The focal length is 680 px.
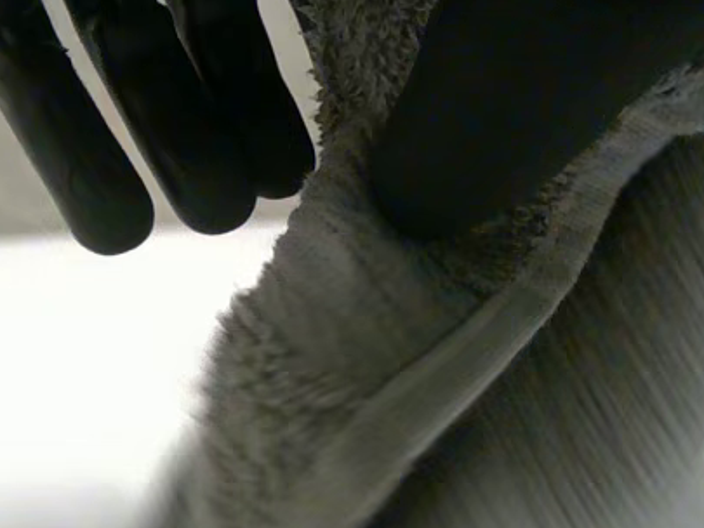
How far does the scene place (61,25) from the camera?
23.47 inches

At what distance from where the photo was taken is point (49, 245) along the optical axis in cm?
58.6

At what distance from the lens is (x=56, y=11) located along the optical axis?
1.934 feet

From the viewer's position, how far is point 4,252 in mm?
542

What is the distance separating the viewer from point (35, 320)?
379 mm

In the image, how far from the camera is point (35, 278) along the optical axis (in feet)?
1.525
